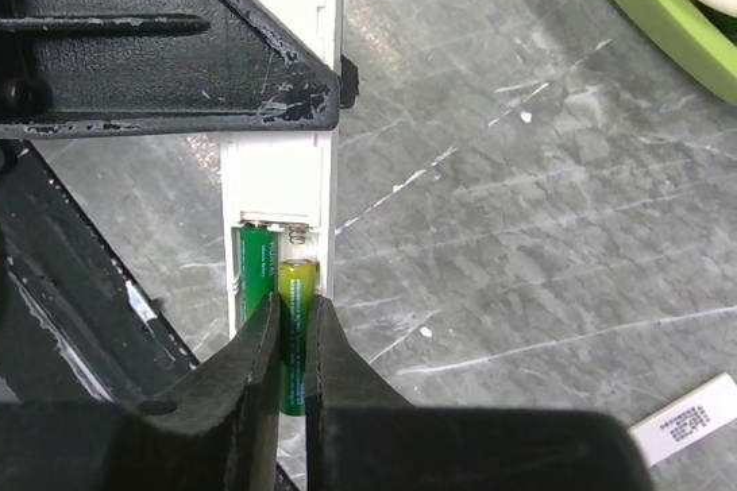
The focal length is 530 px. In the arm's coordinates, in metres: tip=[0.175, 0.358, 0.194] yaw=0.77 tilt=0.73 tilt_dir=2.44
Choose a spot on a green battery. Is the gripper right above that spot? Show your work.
Green battery: at (258, 244)
Where the gripper would land: (337, 228)
Gap right in the picture ≈ -0.010 m
Gap up in the picture ≈ 0.018 m (as if seen from straight overhead; perspective puts the point's pixel below the landing spot)
Picture right, in the arm's axes = (cos(yaw), sin(yaw)) = (cos(0.77), sin(0.77)) = (0.718, 0.696)
Picture up, in the arm's axes = (-sin(yaw), cos(yaw)) = (-0.696, 0.718)
Move = gap right × picture right + gap up × picture up = -0.010 × (0.718, 0.696) + 0.018 × (-0.696, 0.718) = (-0.020, 0.006) m
New position = tip + move = (0.175, 0.358) + (-0.020, 0.006) = (0.155, 0.364) m
Length of the move = √((-0.020)² + 0.006²) = 0.021 m
Lined up (within 0.02 m)? 0.021 ≥ 0.02, so no
